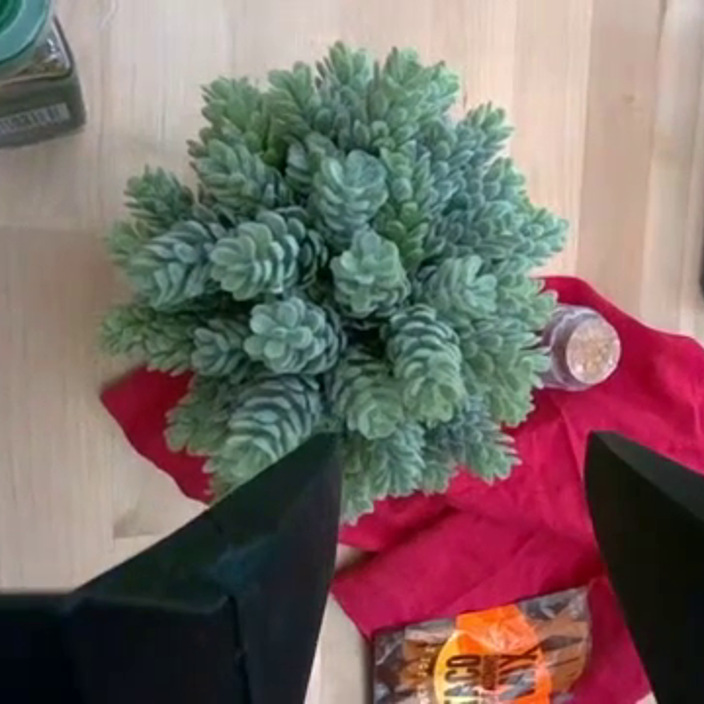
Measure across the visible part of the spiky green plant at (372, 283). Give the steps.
Real size ≈ 14.8 cm
Opposite edges: (109, 244), (550, 311)
Size in the image = sqrt((550 - 109)^2 + (311 - 244)^2) = 446 px
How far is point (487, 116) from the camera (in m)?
0.215
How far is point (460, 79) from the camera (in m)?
0.312
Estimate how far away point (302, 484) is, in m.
0.082
